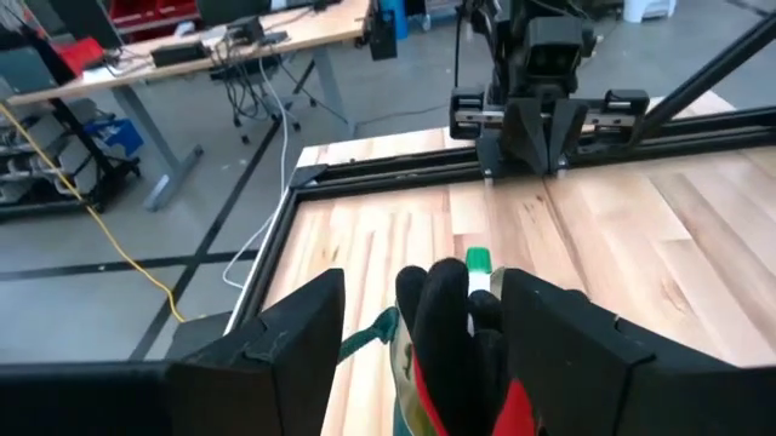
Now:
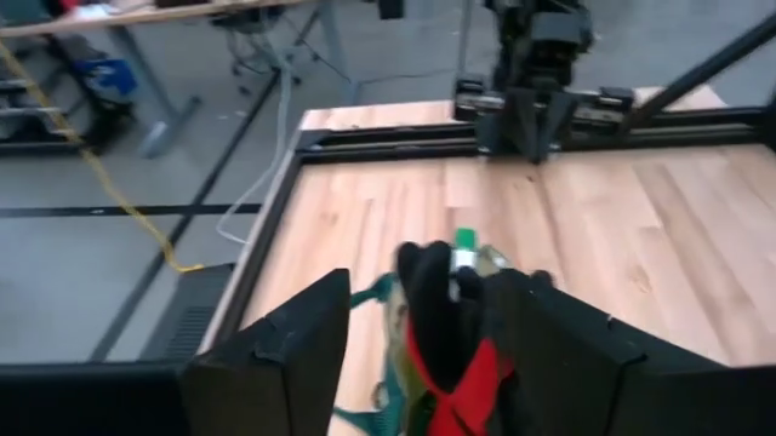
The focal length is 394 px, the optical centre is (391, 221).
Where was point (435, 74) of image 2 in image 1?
[433, 110]
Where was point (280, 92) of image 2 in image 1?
[282, 139]
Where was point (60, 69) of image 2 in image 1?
[67, 132]
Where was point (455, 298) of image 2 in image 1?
[471, 331]
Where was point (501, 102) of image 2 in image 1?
[503, 115]
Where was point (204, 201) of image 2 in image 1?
[208, 250]
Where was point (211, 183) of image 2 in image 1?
[215, 232]
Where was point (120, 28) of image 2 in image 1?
[125, 88]
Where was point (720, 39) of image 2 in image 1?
[709, 55]
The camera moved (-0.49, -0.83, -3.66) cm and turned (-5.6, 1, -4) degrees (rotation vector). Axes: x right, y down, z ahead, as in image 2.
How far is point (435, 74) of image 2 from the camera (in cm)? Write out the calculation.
In image 1: (433, 110)
Lens distortion: small
With the camera's turn undone = (433, 110) rotated by (5.6, -1, 4) degrees = (437, 71)
Disparity in y = 71 - 74 = -3 px, too small to triangulate
Depth by eye: about 262.1 cm
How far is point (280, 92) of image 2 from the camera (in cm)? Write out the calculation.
In image 1: (282, 139)
Lens distortion: small
With the camera's turn undone = (282, 139) rotated by (5.6, -1, 4) degrees = (279, 89)
Disparity in y = 89 - 92 = -3 px, too small to triangulate
Depth by eye: about 278.2 cm
